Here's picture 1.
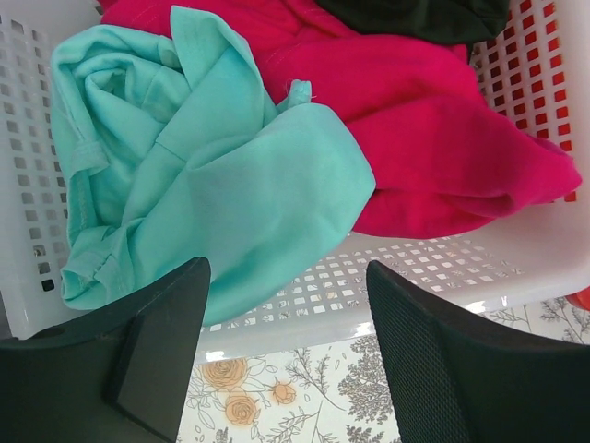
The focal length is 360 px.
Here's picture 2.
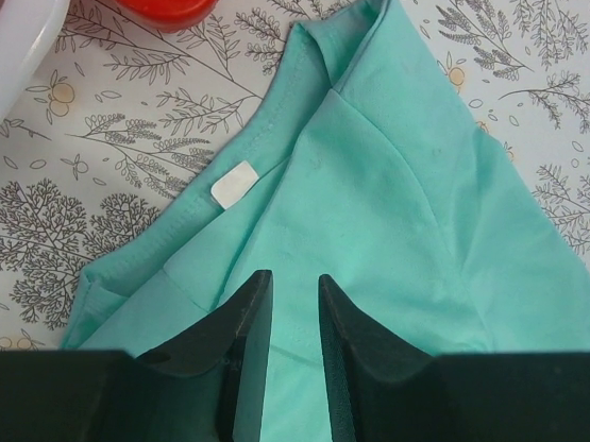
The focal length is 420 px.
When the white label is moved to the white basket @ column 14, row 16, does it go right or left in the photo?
left
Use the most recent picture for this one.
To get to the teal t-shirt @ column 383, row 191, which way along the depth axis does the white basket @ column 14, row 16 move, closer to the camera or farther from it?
farther
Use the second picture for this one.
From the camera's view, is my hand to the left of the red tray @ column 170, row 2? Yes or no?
No.
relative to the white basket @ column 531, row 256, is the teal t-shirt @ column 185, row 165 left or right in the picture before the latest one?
left
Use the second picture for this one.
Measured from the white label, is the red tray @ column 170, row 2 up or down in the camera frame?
up
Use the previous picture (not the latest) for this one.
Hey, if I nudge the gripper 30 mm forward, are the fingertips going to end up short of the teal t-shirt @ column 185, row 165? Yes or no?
Yes.
